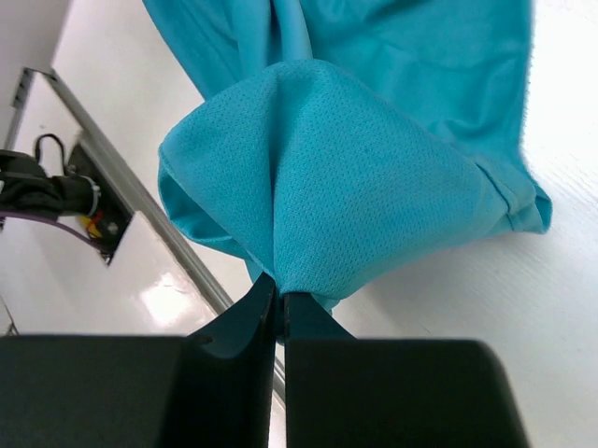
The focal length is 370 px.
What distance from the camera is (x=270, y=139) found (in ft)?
0.448

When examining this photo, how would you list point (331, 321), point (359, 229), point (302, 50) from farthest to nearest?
point (302, 50), point (359, 229), point (331, 321)

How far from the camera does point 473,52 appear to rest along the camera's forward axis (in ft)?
0.942

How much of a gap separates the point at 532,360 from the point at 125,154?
568mm

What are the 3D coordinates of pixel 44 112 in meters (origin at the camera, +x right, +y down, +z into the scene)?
(-0.473, -0.218, 0.671)

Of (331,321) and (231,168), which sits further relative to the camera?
(231,168)

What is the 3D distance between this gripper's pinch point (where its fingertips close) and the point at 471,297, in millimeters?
222

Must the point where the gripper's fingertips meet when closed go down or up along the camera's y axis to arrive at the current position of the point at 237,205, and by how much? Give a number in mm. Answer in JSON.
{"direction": "up", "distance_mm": 25}

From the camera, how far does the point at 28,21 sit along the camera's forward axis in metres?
0.644

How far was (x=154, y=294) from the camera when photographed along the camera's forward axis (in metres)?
0.527

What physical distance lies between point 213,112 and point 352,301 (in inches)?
10.75

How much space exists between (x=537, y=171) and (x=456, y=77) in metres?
0.098

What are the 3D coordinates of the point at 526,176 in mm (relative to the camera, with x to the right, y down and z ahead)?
(168, -39, 268)

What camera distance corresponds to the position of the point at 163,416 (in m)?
0.029

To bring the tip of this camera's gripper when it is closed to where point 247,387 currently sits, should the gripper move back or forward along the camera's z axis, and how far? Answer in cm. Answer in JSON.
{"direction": "back", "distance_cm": 9.9}

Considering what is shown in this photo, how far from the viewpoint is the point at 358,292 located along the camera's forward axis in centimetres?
36.3

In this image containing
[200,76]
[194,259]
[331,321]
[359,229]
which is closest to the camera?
[331,321]

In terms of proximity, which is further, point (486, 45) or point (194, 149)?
point (486, 45)

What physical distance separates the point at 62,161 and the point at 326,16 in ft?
1.792

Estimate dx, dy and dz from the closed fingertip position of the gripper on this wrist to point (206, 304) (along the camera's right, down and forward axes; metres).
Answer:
(-0.114, 0.080, 0.323)

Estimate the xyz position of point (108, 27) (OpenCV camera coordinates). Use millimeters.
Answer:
(-295, -313, 560)

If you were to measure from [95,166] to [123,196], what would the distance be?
8.5cm

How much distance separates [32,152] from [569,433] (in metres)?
0.900

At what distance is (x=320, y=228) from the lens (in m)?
0.125

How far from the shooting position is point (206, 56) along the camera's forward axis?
16.26 inches

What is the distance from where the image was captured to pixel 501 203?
9.19 inches

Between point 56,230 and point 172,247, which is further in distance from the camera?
point 56,230
